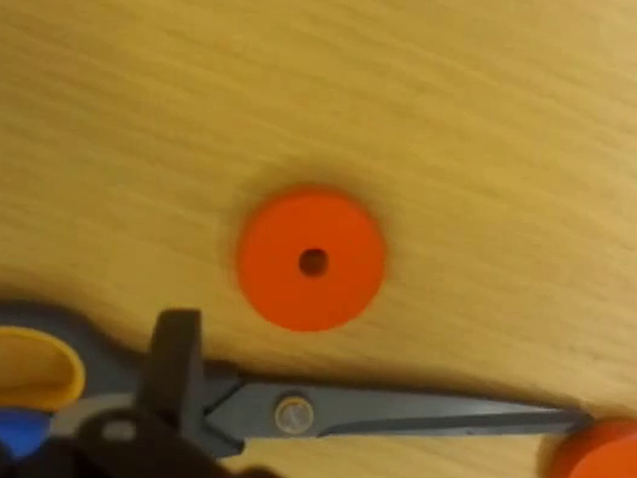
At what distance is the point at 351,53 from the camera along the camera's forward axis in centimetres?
21.1

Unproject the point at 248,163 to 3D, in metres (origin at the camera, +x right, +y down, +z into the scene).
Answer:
(-0.017, -0.019, 0.216)

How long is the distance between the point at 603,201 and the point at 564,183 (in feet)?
0.039

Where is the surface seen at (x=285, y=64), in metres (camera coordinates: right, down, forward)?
(-0.008, -0.042, 0.210)

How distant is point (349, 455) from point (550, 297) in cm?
6.9

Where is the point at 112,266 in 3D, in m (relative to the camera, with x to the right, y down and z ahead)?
(-0.052, 0.007, 0.221)

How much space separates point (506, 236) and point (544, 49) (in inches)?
1.88

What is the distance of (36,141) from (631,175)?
14.8cm

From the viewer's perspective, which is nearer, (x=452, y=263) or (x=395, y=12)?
(x=395, y=12)

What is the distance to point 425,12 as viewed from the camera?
21.0 centimetres

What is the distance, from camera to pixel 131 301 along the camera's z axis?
0.735ft

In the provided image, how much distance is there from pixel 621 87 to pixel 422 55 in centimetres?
5.0

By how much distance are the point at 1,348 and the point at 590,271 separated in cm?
15.4

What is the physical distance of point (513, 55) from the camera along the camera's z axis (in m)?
0.215

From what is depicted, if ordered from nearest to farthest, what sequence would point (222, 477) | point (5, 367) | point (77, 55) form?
1. point (222, 477)
2. point (77, 55)
3. point (5, 367)

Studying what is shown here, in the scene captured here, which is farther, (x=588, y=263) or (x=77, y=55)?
(x=588, y=263)

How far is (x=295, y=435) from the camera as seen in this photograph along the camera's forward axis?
234 mm

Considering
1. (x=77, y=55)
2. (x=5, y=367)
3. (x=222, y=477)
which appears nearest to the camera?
(x=222, y=477)

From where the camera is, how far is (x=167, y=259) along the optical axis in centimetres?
22.2

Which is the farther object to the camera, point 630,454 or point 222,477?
point 630,454

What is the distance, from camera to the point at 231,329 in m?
0.229

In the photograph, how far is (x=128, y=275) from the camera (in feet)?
0.728

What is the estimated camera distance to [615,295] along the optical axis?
0.238 metres
